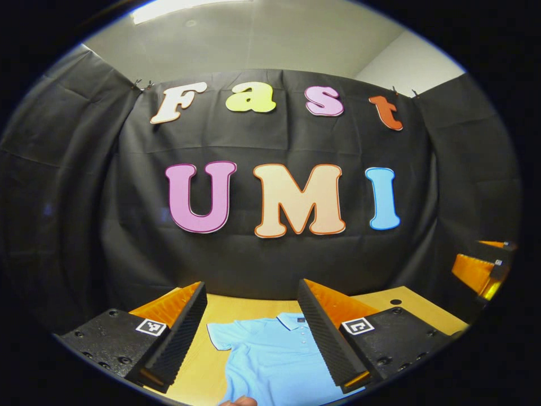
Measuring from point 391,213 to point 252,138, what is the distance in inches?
26.54

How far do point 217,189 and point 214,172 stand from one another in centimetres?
7.7

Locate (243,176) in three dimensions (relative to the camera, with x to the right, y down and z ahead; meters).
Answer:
(-0.102, -0.112, 0.664)

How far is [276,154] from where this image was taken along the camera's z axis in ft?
2.25

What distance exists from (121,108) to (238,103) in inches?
29.31

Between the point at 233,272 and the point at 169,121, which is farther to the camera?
the point at 169,121

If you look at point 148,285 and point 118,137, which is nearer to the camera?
point 148,285

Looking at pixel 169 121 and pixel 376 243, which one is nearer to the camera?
pixel 376 243

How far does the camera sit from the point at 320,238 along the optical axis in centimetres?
63.2

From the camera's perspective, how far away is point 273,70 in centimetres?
75.9

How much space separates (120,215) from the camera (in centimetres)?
63.1

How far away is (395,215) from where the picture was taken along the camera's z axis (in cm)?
62.3

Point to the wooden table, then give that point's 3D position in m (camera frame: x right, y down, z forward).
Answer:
(231, 310), at (-0.130, 0.439, 0.531)

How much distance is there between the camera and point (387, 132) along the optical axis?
0.68 metres

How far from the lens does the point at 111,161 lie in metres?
0.65

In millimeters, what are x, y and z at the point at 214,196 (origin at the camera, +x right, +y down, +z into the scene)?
(-206, -28, 647)

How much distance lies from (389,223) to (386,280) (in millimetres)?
294

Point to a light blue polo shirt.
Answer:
(271, 352)

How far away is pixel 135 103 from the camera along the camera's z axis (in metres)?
0.74
